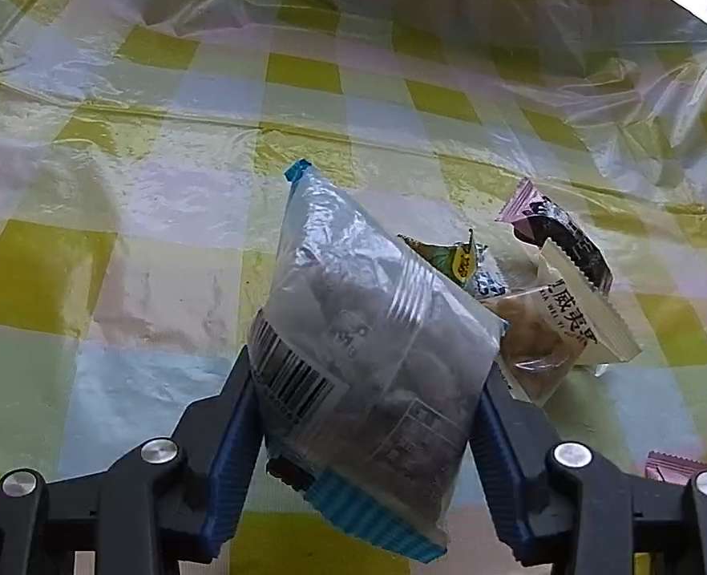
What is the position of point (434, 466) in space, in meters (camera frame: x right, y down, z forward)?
(0.016, 0.037, 0.096)

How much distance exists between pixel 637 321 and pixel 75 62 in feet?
1.264

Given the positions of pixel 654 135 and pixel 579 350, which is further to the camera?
pixel 654 135

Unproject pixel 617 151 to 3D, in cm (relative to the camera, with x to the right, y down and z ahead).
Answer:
(24.4, -12.0, 39.7)

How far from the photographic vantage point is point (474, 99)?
390mm

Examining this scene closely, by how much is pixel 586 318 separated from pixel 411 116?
21.0 centimetres

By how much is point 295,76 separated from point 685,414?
0.332 m

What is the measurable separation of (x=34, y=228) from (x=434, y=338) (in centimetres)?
18.0

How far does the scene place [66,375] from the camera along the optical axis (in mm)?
151

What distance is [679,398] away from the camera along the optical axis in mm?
218

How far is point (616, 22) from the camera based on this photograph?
0.447 m

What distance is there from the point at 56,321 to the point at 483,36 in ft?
1.550

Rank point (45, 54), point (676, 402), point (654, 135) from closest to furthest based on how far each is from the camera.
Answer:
point (676, 402)
point (45, 54)
point (654, 135)

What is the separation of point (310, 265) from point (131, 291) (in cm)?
11.2

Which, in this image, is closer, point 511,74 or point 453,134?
point 453,134

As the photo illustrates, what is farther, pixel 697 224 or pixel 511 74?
pixel 511 74

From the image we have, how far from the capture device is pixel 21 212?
0.186 meters

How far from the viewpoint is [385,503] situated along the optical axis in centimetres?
9.7

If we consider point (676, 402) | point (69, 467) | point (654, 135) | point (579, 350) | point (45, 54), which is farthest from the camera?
point (654, 135)

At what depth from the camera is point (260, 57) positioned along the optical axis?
0.340 metres

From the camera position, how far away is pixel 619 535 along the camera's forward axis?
0.188 feet

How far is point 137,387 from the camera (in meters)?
0.157

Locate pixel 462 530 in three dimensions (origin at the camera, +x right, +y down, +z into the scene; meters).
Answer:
(0.036, 0.084, 0.153)
